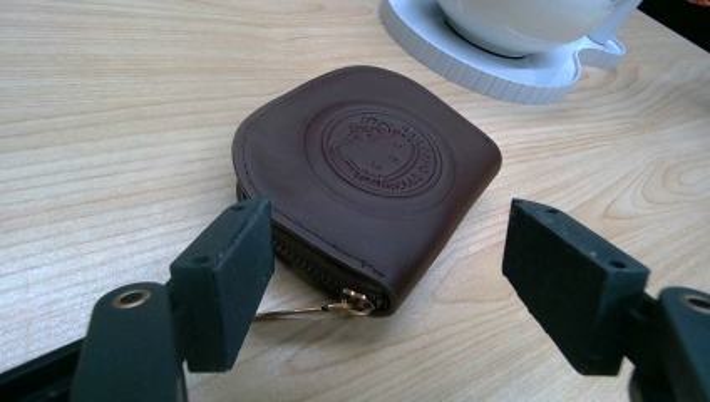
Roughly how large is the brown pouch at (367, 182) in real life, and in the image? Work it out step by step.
True size ≈ 8.6 cm
Edge pixels: (264, 107), (446, 240)
Size in pixels = sqrt((446 - 264)^2 + (240 - 107)^2) = 225 px
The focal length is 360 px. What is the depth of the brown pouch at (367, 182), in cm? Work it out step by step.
Depth = focal length * true size / size in pixels = 360 * 8.6 / 225 = 13.8 cm
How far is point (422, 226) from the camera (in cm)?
12.7
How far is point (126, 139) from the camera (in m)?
0.15
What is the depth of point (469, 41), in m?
0.26
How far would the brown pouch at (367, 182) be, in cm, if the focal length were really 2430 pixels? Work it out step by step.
Depth = focal length * true size / size in pixels = 2430 * 8.6 / 225 = 92.9 cm
